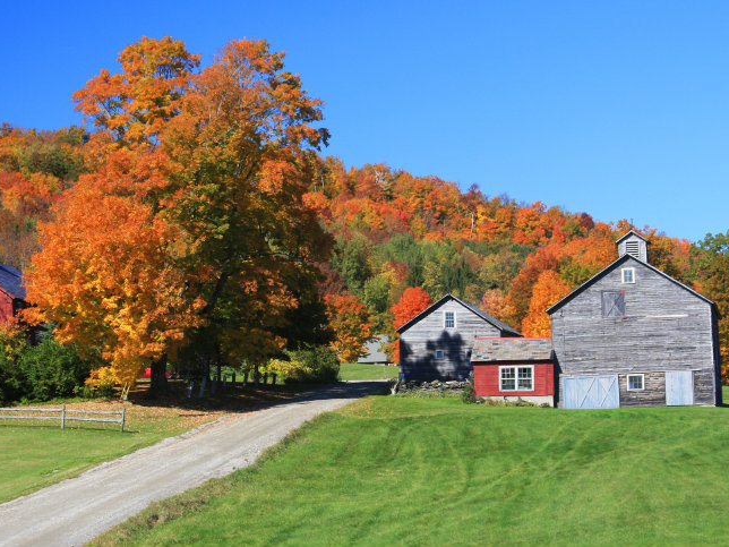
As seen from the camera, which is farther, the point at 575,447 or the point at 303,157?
the point at 303,157

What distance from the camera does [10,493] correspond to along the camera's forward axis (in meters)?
21.5

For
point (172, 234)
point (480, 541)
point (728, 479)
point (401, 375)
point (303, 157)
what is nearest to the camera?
point (480, 541)

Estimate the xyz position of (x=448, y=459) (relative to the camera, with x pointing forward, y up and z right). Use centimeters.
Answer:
(2629, -626, 284)

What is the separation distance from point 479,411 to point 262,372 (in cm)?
2702

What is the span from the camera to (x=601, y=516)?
1847 cm

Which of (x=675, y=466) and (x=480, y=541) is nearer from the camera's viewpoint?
(x=480, y=541)

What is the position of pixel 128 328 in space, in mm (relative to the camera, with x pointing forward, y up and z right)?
(34085, -2437, -10371)

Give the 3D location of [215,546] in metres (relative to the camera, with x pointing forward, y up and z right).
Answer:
(16.48, -5.78, -3.16)

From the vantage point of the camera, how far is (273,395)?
49802mm

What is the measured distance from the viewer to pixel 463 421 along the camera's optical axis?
34185 millimetres

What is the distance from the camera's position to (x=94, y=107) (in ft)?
142

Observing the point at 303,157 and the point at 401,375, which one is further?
the point at 401,375

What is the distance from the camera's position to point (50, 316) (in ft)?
119

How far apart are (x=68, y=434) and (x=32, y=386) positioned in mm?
11025

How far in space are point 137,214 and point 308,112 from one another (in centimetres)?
1214

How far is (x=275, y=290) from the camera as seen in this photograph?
142 ft

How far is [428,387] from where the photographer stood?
53.7 metres

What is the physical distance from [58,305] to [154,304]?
168 inches

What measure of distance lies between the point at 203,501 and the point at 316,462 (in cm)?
644

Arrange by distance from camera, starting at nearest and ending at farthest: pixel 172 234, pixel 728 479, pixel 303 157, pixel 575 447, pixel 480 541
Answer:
1. pixel 480 541
2. pixel 728 479
3. pixel 575 447
4. pixel 172 234
5. pixel 303 157

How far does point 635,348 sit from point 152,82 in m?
30.7

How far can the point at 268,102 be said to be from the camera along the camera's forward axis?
41.7m
